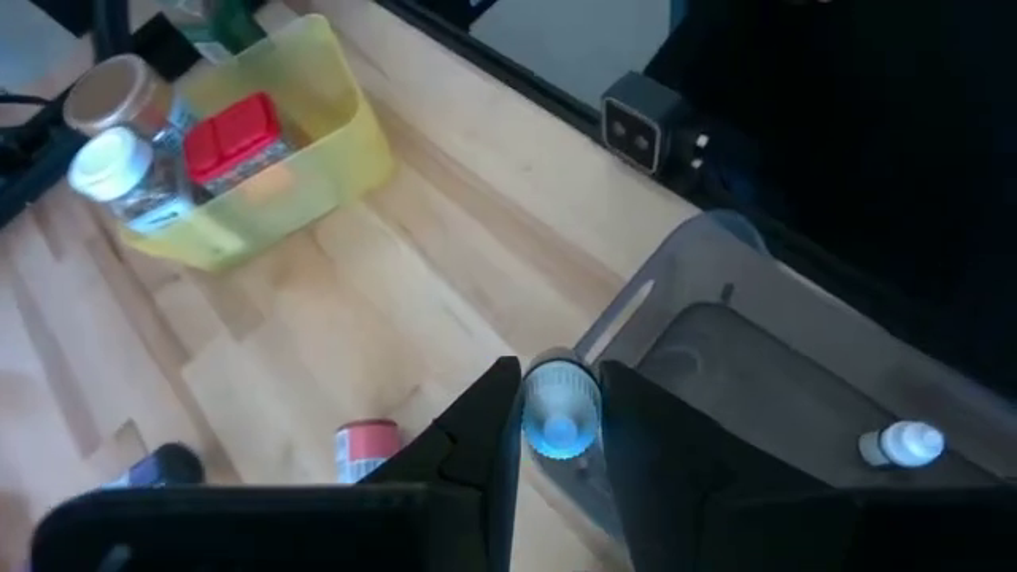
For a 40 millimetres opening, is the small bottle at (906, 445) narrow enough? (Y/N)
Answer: Y
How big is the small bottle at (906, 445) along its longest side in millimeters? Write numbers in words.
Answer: thirty-seven millimetres
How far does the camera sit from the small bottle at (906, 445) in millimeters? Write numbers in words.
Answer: two hundred seven millimetres
